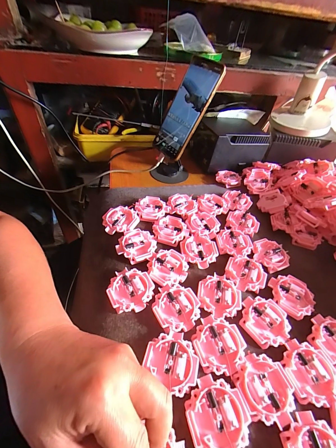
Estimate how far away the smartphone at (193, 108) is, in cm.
38.3
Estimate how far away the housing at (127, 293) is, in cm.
25.7
